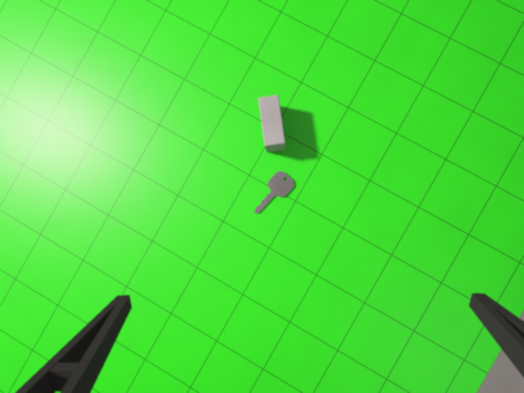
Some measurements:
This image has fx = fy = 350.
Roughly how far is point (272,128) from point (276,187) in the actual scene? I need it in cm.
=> 6.8
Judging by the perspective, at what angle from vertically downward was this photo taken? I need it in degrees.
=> 4
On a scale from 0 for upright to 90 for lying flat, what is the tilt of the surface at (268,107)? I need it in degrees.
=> 90
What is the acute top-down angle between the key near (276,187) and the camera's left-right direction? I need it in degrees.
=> 47
